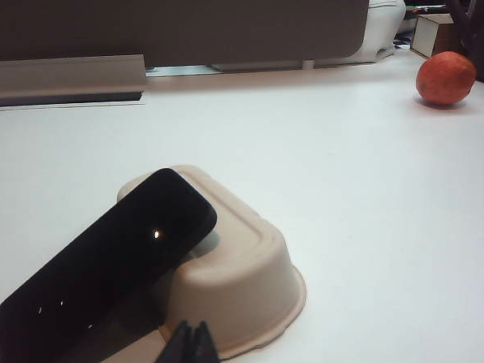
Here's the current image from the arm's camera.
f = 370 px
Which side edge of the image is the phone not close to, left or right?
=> right
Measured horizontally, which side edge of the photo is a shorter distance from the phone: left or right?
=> left
